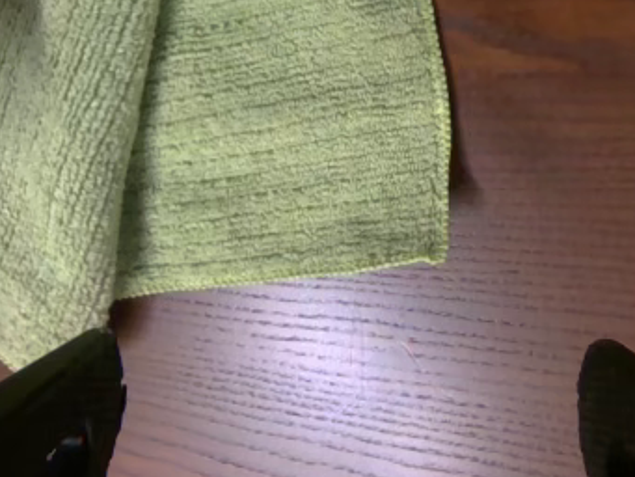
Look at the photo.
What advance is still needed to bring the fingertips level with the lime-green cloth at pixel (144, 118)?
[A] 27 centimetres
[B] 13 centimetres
B
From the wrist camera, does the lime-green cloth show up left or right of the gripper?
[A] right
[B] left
B
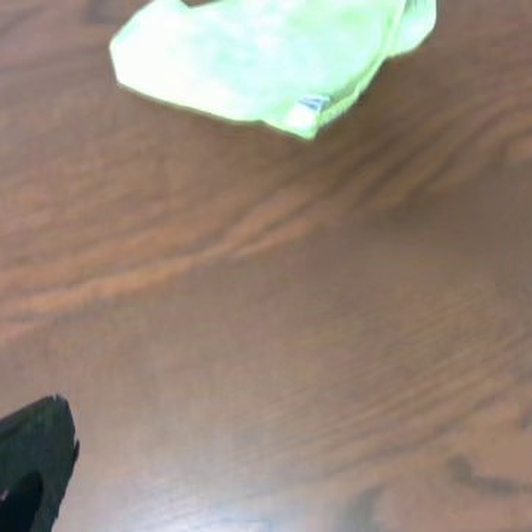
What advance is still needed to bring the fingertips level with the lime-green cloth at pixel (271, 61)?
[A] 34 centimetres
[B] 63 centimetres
A
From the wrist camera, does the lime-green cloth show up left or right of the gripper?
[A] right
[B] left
B
